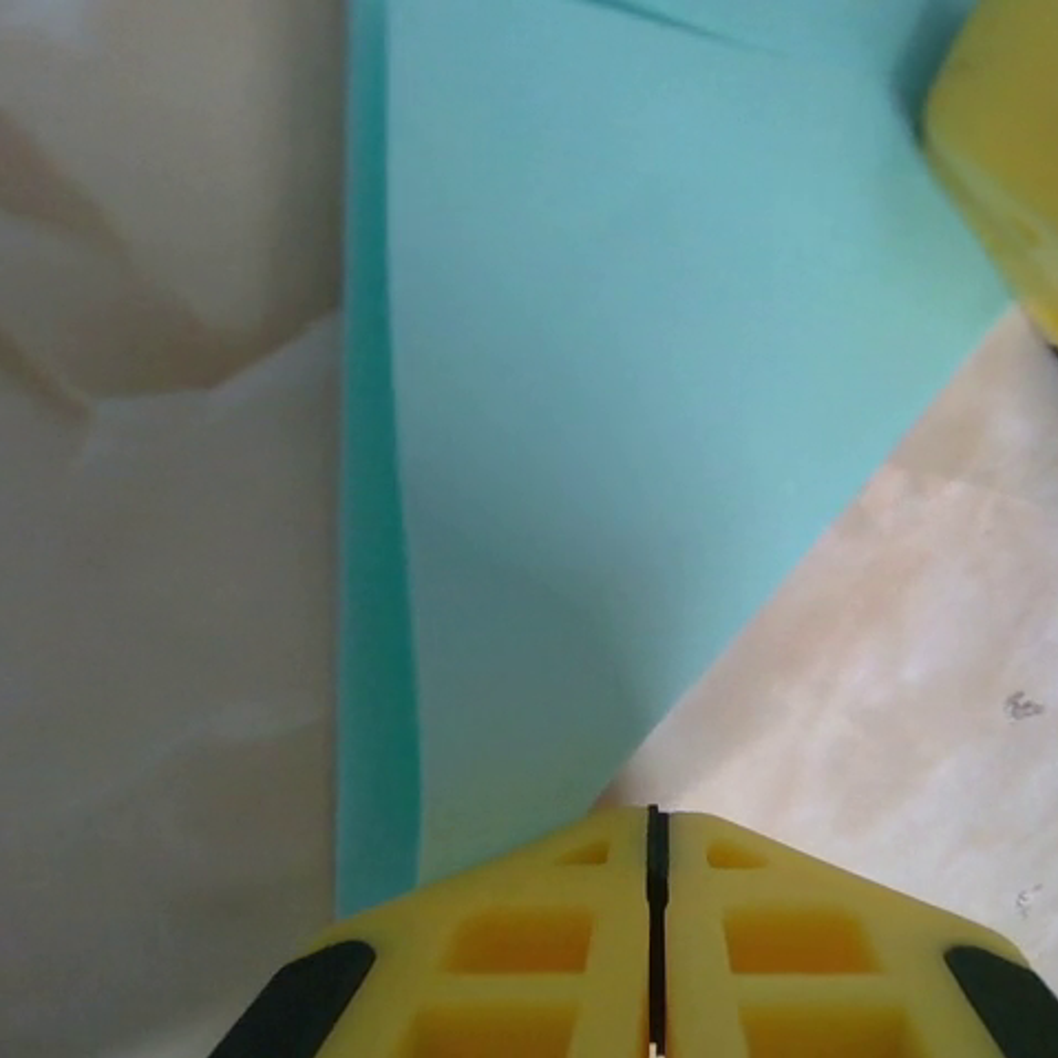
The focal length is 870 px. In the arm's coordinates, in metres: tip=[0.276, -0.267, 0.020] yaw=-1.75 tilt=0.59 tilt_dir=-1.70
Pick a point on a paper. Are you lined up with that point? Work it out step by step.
Paper: pixel (690, 281)
Where the gripper would land: (628, 819)
Offset right in the image ~ 0.006 m
Offset up in the image ~ 0.059 m
Image right, in the arm's axes = (cos(yaw), sin(yaw)) = (cos(-1.75), sin(-1.75)) = (-0.178, -0.984)
Image up, in the arm's axes = (-sin(yaw), cos(yaw)) = (0.984, -0.178)
Move = offset right * image right + offset up * image up = 0.006 * (-0.178, -0.984) + 0.059 * (0.984, -0.178) = (0.057, -0.016) m
Goal = tip + move = (0.276, -0.267) + (0.057, -0.016) = (0.333, -0.283) m
Distance to move = sqrt(0.057**2 + (-0.016)**2) = 0.059 m
Lined up (within 0.02 m)? 0.059 >= 0.02, so no
